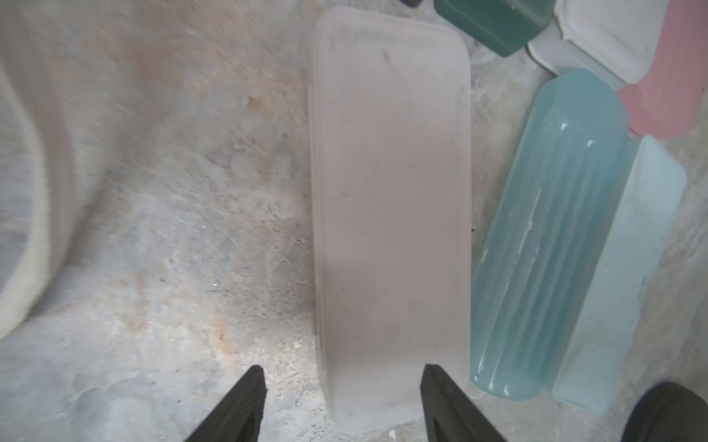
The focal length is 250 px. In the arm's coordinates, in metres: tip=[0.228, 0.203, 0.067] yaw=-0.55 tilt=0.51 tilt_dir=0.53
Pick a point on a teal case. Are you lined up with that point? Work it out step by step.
Teal case: pixel (547, 237)
Spot straight below the gripper: (330, 340)
Offset right in the picture ≈ 0.160 m
Offset up in the picture ≈ 0.047 m
Picture right, in the arm's axes = (cos(yaw), sin(yaw)) = (cos(-0.55), sin(-0.55)) = (0.853, -0.523)
Picture up, in the arm's axes = (-sin(yaw), cos(yaw)) = (0.523, 0.853)
Move = offset right × picture right + offset up × picture up = 0.160 × (0.853, -0.523) + 0.047 × (0.523, 0.853) = (0.161, -0.044) m
Goal = tip + move = (0.228, 0.203) + (0.161, -0.044) = (0.389, 0.159) m
Distance to move = √(0.161² + (-0.044)²) = 0.167 m
Lined up (within 0.02 m)? 0.167 ≥ 0.02, so no
